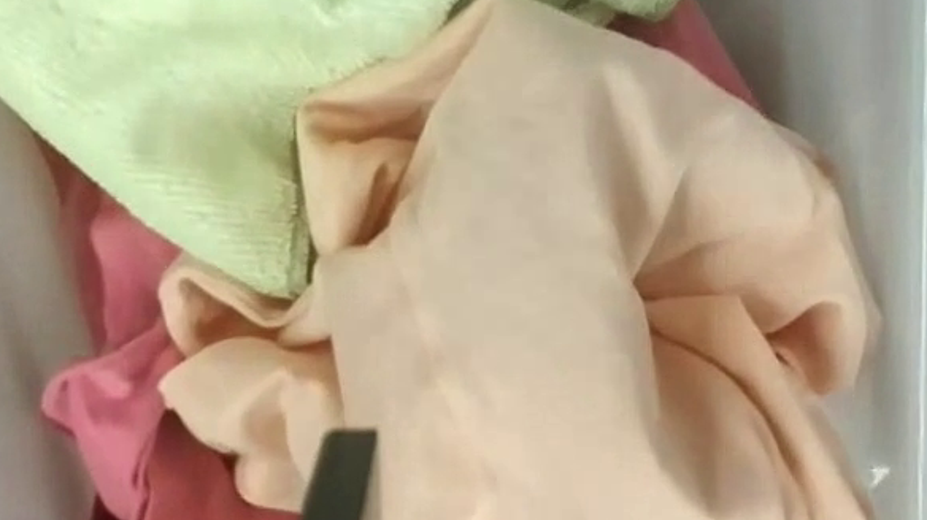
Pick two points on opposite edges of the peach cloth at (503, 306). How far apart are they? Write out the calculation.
Actual size ≈ 18.5 cm
Opposite edges: (162, 306), (872, 306)
Apparent size = 872 − 162 = 710 px
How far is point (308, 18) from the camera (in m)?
0.27
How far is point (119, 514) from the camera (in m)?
0.35
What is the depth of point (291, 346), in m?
0.31
